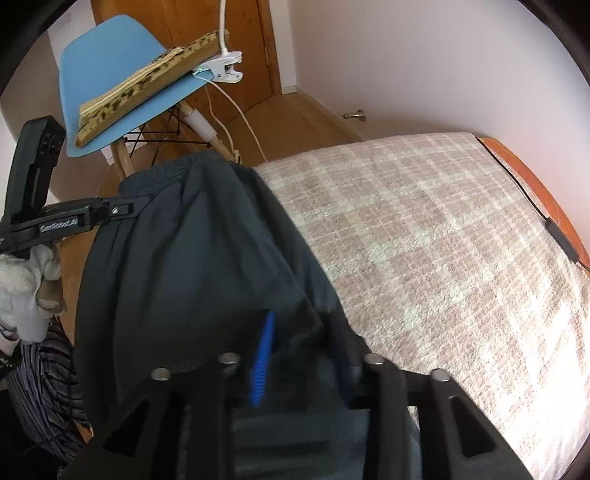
<question>Between the point at (x=320, y=111) and the point at (x=219, y=198), which is further from where the shot was taken?</question>
<answer>The farther one is the point at (x=320, y=111).</answer>
<question>Between the point at (x=473, y=130) and the point at (x=209, y=301), which is further from where the shot was taken?</question>
<answer>The farther one is the point at (x=473, y=130).</answer>
<question>Between the point at (x=455, y=205) and the point at (x=241, y=296), which is further from where the shot was taken?</question>
<answer>The farther one is the point at (x=455, y=205).</answer>
<question>Range to the point at (x=186, y=244)? Answer in cm.</question>
<answer>13.5 centimetres or so.</answer>
<question>The point at (x=219, y=198) and the point at (x=209, y=301): distance? Answer in cm.</question>
<answer>It comes to 7.4 centimetres.</answer>
